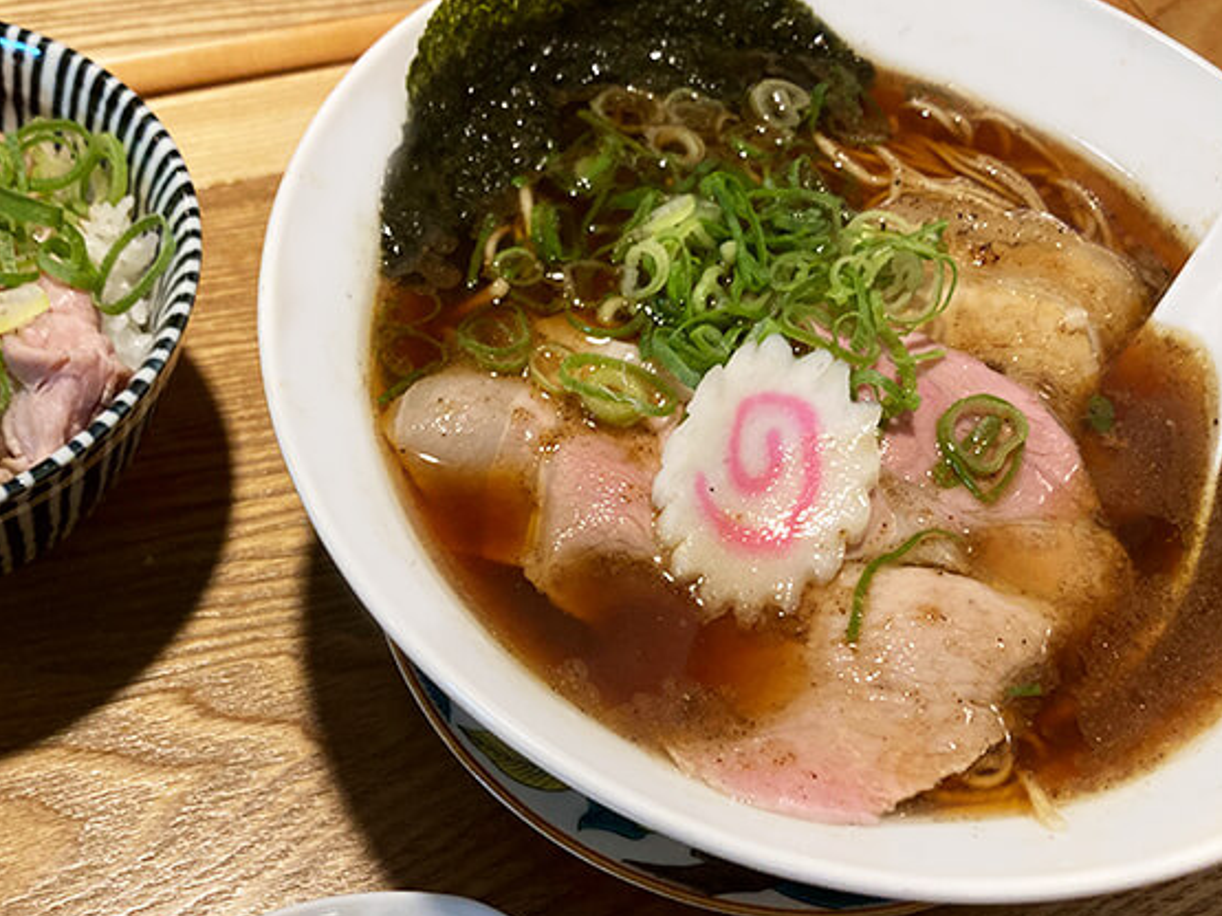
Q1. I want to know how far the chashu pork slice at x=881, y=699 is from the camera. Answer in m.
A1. 0.274 m.

